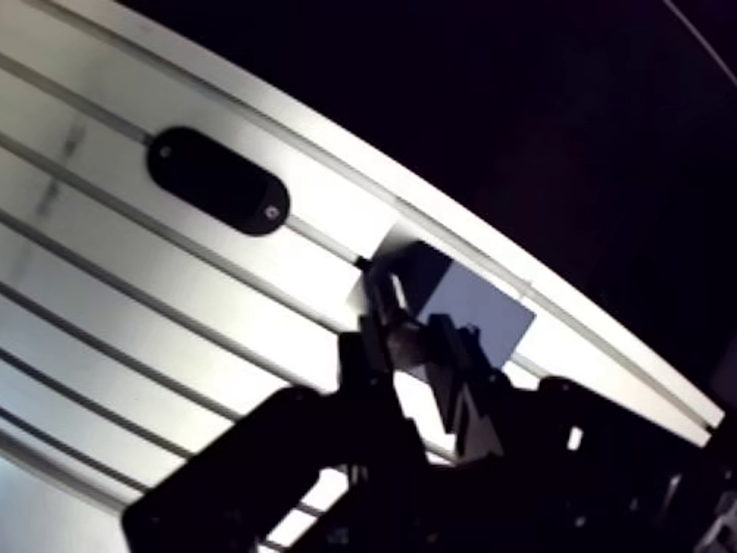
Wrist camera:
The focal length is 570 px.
1. Which has the larger depth value, point <172, 390> or point <408, 90>?
Point <408, 90>
2. Along the viewing direction, how far away is point <49, 378>?
~37.9 cm
3. How far is point <599, 109> from where the picture was taken?
~129.8 cm
